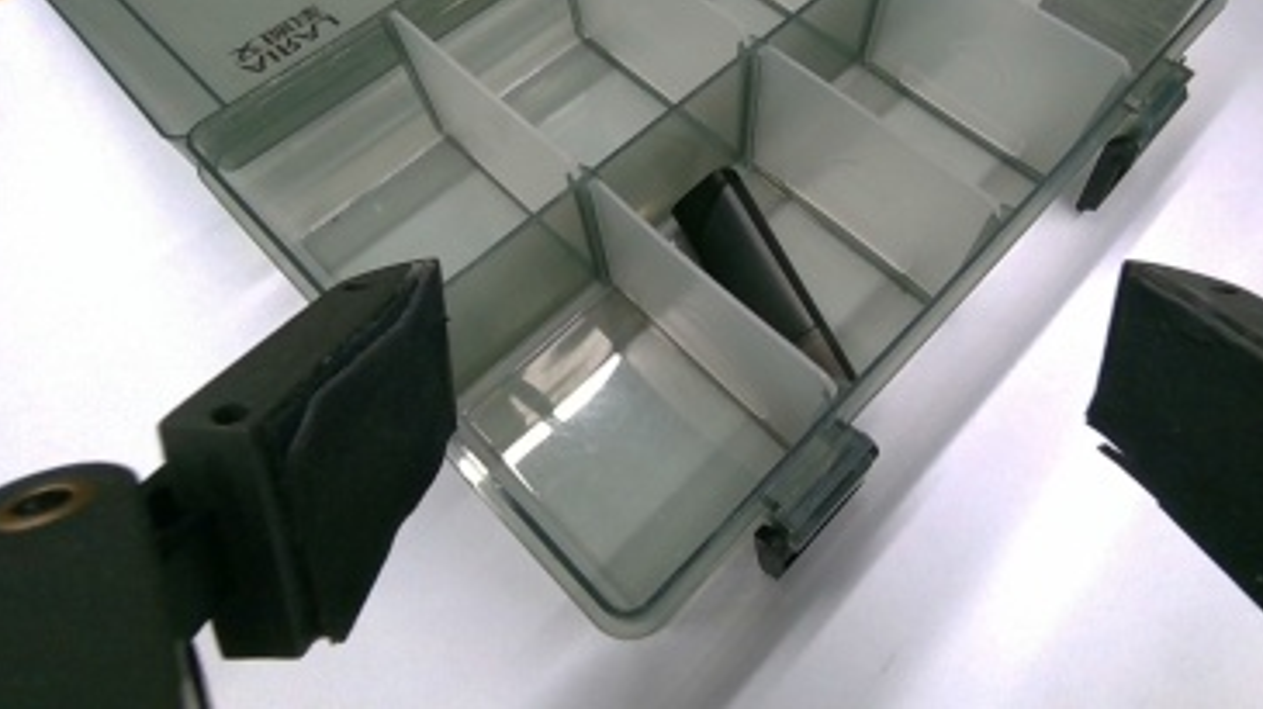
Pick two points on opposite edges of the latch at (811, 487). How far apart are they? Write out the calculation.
Actual size ≈ 2.6 cm
Edges: (759, 548), (859, 433)
Apparent size = sqrt((859 - 759)^2 + (548 - 433)^2) = 152 px
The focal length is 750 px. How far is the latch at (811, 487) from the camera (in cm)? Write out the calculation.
Distance from the camera = focal length * actual size / apparent size = 750 * 2.6 / 152 = 12.8 cm
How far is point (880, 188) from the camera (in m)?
0.161
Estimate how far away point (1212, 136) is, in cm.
20.3
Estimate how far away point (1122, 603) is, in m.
0.148
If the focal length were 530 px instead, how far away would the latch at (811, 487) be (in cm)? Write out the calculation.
Distance from the camera = focal length * actual size / apparent size = 530 * 2.6 / 152 = 9.1 cm
